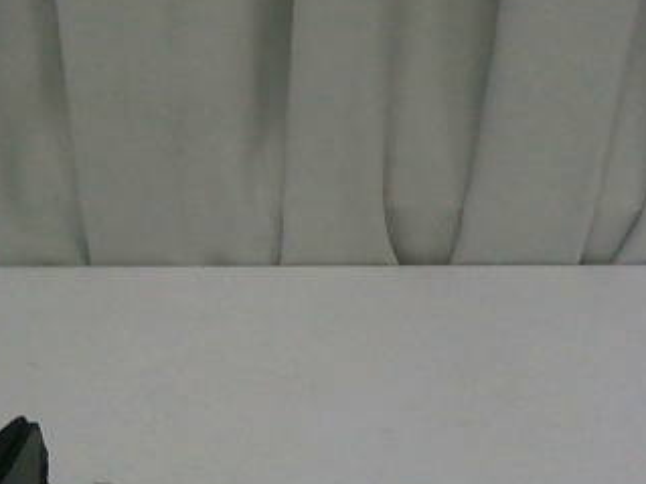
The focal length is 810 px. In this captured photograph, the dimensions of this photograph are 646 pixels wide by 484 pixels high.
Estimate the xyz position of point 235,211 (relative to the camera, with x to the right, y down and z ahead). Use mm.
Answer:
(-64, -22, 583)

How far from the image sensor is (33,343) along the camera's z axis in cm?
53.0

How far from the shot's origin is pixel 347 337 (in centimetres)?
54.9

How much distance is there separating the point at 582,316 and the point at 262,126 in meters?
0.261

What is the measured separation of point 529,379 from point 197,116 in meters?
0.273

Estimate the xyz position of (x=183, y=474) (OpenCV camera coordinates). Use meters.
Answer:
(-0.077, 0.128, 0.440)

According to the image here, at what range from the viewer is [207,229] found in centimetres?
59.3

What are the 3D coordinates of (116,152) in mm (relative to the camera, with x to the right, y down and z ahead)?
(-141, -61, 541)

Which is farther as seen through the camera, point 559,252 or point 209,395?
point 559,252

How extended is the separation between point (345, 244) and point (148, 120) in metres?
0.173

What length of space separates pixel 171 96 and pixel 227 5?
71 millimetres

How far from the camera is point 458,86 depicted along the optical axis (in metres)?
0.527

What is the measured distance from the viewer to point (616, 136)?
0.551 m

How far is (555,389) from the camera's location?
0.511 metres

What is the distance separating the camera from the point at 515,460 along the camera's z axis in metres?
0.459

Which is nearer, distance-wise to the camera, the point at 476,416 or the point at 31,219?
the point at 476,416

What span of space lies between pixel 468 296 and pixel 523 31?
0.647 ft

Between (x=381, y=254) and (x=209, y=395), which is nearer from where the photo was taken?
(x=209, y=395)

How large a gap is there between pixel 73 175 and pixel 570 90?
1.108ft

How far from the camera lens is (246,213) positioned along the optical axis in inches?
23.04

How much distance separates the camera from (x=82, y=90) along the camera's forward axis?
506mm
